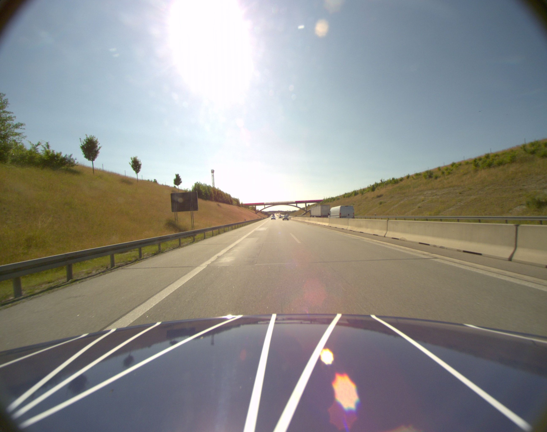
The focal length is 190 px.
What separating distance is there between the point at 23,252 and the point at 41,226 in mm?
1442

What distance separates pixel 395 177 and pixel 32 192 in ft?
268

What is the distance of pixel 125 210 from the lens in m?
18.7

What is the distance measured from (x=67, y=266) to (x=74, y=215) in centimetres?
1169

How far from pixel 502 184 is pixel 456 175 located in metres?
13.5

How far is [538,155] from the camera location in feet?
85.9

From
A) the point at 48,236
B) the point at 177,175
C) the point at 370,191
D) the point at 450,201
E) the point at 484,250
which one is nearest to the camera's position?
the point at 484,250

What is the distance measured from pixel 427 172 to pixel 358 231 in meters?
49.4

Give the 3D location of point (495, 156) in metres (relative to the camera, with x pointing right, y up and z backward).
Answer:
(40.29, 11.16, -35.02)

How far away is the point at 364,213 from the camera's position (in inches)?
914

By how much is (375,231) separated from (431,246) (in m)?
4.73

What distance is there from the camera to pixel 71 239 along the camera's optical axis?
34.1ft

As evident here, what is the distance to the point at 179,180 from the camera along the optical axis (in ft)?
175

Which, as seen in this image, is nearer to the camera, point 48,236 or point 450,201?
point 48,236

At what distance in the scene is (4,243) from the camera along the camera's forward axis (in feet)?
26.5

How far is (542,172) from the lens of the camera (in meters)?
23.3

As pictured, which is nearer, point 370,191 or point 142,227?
point 142,227

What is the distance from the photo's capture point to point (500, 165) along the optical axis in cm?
3105

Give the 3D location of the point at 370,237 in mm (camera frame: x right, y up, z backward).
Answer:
(6112, -1247, -12248)

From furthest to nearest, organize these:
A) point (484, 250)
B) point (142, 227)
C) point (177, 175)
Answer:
point (177, 175) → point (142, 227) → point (484, 250)

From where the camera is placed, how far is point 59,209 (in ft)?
43.5

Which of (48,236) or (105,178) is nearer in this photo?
(48,236)

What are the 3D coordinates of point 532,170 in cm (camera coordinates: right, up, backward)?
(3326, 616, -2474)
